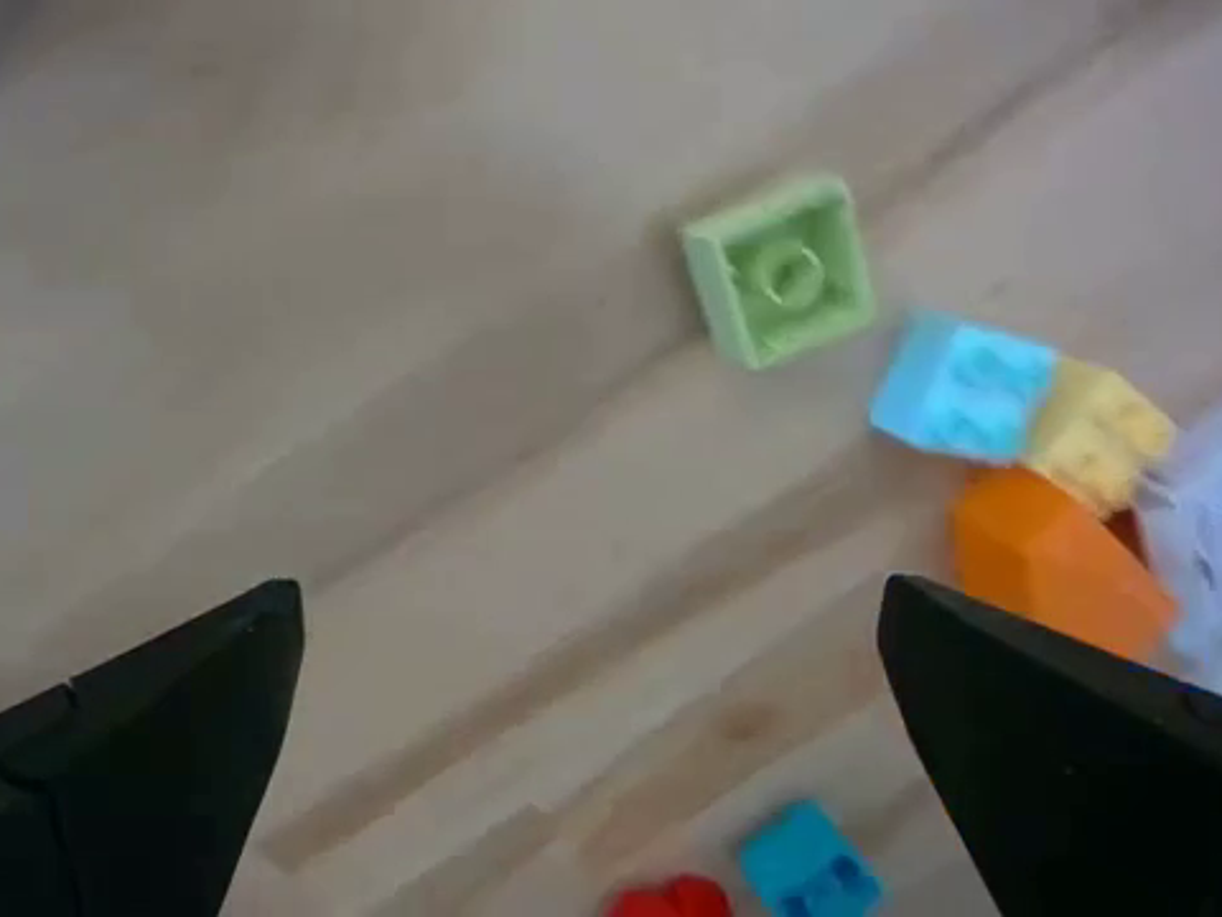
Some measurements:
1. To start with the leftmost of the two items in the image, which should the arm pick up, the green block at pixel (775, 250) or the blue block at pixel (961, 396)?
The green block
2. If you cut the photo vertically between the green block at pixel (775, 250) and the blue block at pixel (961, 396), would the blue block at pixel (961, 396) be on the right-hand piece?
Yes
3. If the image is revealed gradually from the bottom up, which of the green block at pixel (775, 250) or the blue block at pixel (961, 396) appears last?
The green block
